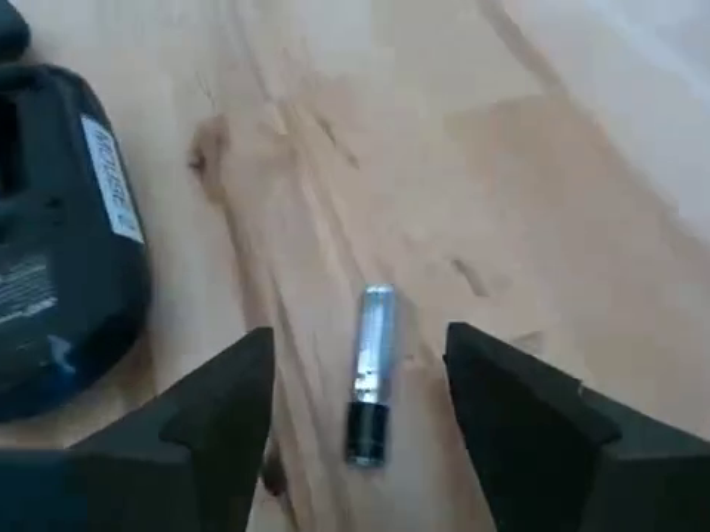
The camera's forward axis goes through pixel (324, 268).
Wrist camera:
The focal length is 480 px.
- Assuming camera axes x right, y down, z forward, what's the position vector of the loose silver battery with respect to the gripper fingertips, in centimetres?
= (0.2, 0.9, 1.1)
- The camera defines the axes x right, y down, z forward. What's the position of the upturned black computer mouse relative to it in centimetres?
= (-7.9, -0.7, 12.0)
